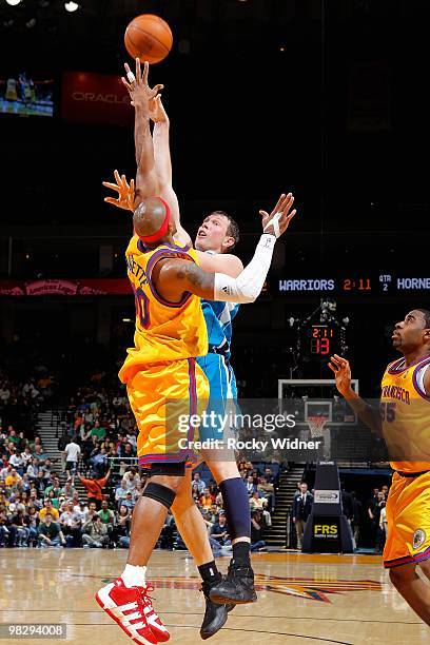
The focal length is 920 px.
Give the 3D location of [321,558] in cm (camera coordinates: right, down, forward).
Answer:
(185, 406, 1588)

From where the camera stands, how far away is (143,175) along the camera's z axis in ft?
17.4

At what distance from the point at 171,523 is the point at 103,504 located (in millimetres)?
1440

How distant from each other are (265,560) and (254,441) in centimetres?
194

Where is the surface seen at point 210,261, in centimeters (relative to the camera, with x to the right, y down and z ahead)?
(-3, -35, 530)

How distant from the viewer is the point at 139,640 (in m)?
4.63

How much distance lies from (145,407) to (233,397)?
751mm

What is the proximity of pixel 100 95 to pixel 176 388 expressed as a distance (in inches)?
919

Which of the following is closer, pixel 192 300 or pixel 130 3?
pixel 192 300

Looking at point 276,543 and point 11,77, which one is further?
point 11,77

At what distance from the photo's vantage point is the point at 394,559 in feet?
19.9

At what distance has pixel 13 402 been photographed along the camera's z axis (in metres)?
25.8

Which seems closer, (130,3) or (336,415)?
(336,415)

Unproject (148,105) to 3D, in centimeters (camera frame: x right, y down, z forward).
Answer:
(-40, -128, 546)

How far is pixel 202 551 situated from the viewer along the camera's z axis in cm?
520

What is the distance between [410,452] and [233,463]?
160 cm

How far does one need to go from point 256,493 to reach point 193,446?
1325 cm

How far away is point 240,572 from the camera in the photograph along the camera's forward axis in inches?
192

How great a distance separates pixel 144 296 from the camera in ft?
16.3

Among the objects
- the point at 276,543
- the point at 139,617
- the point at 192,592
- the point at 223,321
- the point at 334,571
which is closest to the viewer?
the point at 139,617

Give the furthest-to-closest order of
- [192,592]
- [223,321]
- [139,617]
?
[192,592] → [223,321] → [139,617]

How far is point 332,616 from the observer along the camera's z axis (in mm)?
8406

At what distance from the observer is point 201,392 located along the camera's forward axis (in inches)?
195
